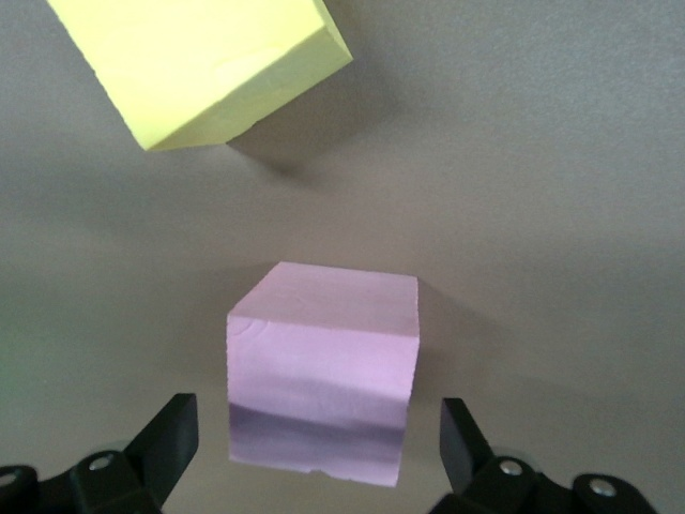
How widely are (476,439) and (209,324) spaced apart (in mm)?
136

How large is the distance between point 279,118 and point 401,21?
0.191ft

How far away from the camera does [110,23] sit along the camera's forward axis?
0.361 feet

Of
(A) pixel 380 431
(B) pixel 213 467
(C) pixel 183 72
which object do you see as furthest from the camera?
(B) pixel 213 467

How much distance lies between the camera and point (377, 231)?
0.579 ft

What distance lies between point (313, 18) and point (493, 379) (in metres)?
0.162

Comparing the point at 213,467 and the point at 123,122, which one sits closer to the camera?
the point at 123,122

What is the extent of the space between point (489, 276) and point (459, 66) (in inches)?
3.30

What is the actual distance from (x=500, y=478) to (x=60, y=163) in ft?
0.700

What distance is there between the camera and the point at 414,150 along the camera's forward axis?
164 millimetres

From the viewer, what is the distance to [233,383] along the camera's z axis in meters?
0.135

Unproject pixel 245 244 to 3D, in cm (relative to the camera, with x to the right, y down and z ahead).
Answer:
(-4.5, -0.8, 18.7)

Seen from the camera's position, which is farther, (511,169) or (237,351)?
(511,169)

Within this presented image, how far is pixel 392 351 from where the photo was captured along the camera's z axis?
0.407 feet

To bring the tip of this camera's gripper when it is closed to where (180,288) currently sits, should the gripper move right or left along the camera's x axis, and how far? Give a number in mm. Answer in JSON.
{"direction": "left", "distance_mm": 69}

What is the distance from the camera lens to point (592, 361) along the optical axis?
0.593 feet

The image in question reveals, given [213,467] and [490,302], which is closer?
[490,302]

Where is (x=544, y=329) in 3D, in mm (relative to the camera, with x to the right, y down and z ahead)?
(86, 29, 179)

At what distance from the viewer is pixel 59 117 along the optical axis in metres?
0.181

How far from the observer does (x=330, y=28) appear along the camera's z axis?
0.115 metres

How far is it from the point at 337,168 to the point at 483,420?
13.5 centimetres

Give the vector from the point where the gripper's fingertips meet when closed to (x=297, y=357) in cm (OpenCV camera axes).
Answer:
(-0.5, -3.3, -3.6)

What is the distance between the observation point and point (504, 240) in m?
0.170

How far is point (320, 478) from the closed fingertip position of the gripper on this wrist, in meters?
0.080

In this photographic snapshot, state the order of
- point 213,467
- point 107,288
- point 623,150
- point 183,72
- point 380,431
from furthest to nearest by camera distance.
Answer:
point 213,467, point 107,288, point 623,150, point 380,431, point 183,72

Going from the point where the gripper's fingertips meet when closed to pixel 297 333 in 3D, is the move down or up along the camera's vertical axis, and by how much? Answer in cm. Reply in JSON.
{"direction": "up", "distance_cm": 4.0}

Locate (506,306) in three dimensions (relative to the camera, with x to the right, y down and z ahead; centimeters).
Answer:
(6.9, 2.0, 17.8)
